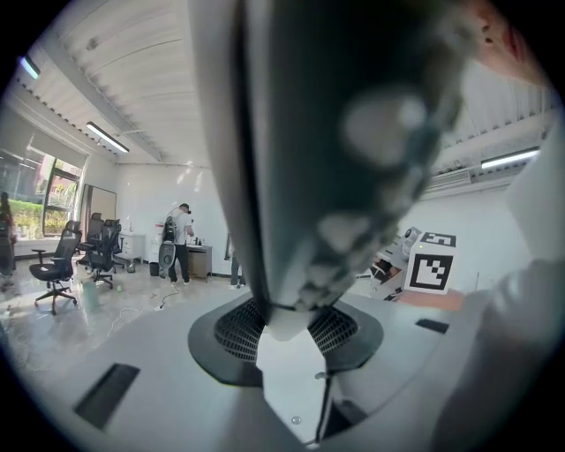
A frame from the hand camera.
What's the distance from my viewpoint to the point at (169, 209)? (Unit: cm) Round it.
Measured from the camera, the point at (169, 209) is 272 cm away.
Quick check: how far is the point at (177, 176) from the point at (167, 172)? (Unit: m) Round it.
The distance separating the point at (177, 176) and the point at (167, 172) is roughly 0.33 m.
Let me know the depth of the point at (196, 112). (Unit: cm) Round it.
The camera is separated from the point at (196, 112) by 142 cm.
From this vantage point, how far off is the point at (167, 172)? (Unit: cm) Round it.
The distance from the camera to the point at (167, 172) is 272 cm.
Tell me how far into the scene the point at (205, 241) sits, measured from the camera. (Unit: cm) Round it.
The distance from the camera to the point at (205, 241) is 295 cm.
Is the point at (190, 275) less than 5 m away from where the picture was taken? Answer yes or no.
Yes.
